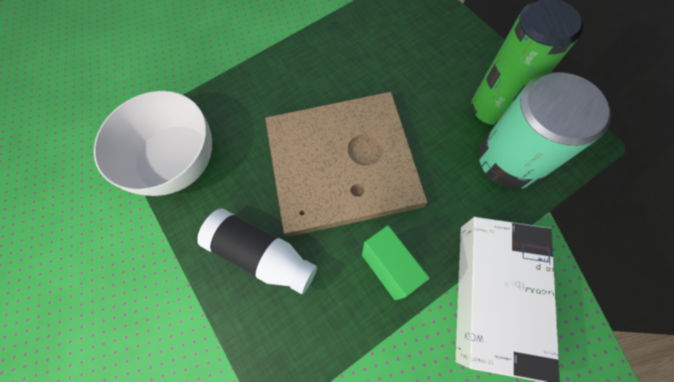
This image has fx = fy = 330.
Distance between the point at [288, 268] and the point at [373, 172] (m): 0.139
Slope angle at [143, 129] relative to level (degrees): 59
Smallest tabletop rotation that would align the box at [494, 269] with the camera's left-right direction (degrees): 81
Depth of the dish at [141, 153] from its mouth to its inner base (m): 0.047
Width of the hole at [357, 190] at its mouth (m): 0.015
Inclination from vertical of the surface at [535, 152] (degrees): 0
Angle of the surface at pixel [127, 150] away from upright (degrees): 30
